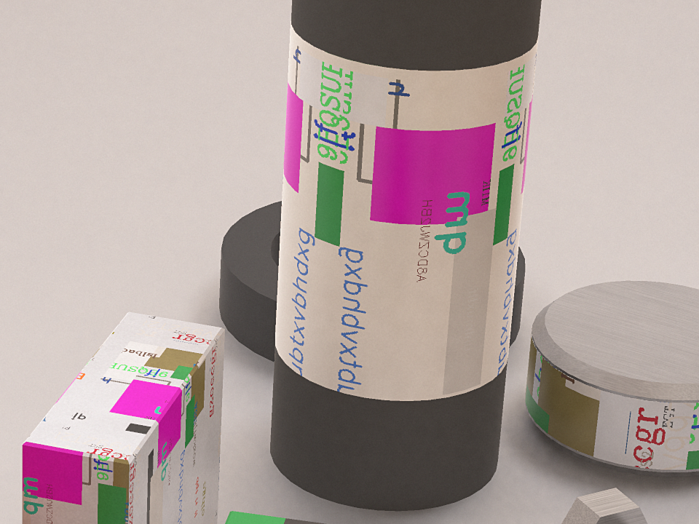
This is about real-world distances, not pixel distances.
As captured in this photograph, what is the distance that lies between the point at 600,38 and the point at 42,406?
458 millimetres

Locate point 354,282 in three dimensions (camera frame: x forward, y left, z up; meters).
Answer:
(0.753, -0.001, -0.006)

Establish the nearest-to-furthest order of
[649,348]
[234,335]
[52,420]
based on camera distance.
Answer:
[52,420]
[649,348]
[234,335]

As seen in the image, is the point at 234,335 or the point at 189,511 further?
the point at 234,335

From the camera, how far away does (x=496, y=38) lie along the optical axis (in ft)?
2.378

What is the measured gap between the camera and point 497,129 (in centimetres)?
74.0

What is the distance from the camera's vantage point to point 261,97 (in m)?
1.103

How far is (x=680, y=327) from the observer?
2.747ft

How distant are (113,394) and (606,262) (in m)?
0.319

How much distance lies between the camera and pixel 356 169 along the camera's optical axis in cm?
73.8

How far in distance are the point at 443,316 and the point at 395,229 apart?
34mm

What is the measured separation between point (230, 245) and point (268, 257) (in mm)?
17

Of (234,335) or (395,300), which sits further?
(234,335)

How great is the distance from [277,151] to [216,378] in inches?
12.64

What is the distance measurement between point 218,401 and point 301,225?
2.41 inches

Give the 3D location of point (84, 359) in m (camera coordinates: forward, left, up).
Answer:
(0.867, 0.093, -0.034)

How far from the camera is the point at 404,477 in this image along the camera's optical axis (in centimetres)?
78.0

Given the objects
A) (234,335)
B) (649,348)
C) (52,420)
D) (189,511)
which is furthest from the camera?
(234,335)

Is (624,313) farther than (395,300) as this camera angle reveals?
Yes

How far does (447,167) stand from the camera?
28.96 inches

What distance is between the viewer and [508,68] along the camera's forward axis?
0.733 m

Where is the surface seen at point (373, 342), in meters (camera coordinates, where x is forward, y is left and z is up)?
(0.760, -0.007, -0.025)

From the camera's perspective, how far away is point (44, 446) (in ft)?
2.192
